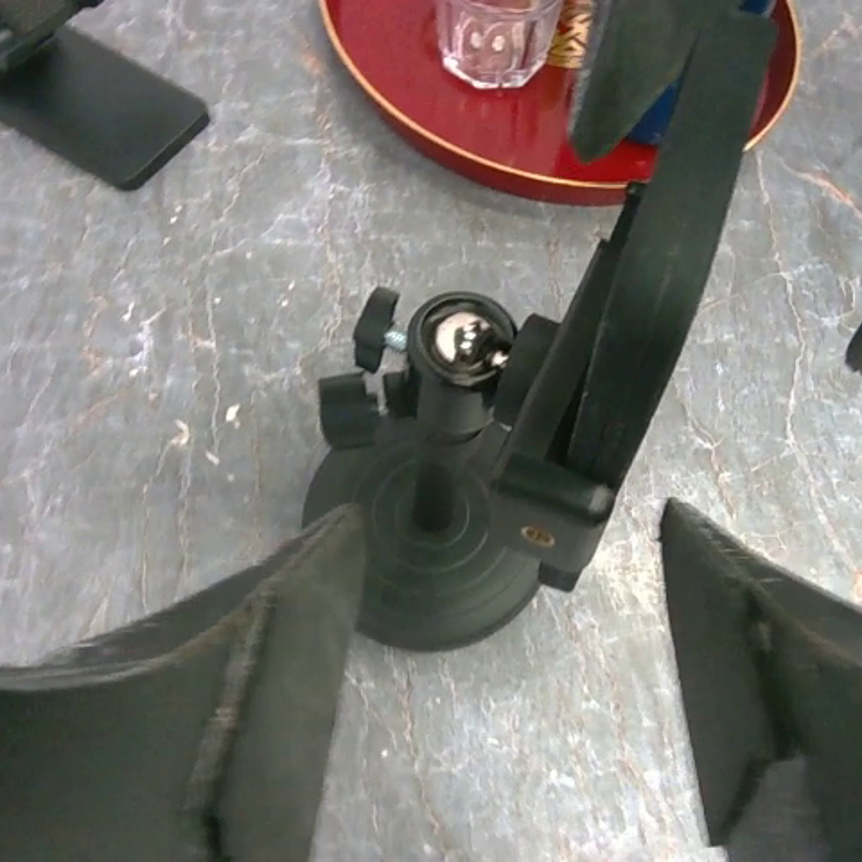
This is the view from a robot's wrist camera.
How far left/right must the TCP travel to sit in line with the red tray seen at (496, 135)? (Unit: mm)
left: 12 mm
fingertips to the red tray seen at (496, 135), forward component along the tool axis only? (Unit: mm)
about 318 mm
